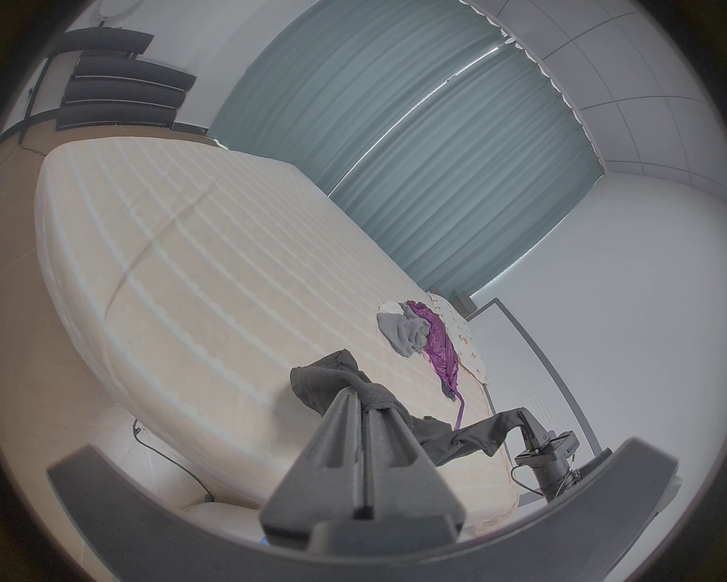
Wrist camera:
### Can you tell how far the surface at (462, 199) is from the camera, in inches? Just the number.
59.3

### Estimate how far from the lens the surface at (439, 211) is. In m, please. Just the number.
1.588

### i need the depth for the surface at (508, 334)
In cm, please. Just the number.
120.6

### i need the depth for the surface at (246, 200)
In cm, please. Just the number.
53.9

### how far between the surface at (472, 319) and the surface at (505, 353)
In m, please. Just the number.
0.503

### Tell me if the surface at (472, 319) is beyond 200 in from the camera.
No.

